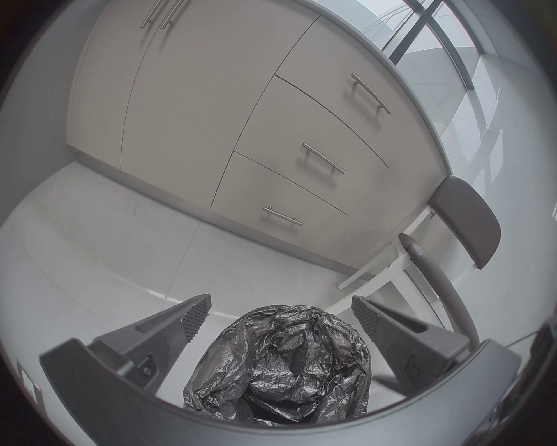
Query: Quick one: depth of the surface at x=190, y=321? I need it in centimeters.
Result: About 6.4 cm.
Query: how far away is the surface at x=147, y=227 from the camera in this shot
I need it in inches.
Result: Looks like 16.4 in.
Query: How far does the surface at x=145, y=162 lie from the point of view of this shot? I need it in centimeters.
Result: Depth: 36.2 cm.
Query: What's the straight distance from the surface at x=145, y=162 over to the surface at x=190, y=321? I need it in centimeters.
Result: It's about 53.8 cm.
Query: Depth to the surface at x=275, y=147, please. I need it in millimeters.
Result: 380 mm, roughly.
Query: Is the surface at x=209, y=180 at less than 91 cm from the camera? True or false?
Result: true
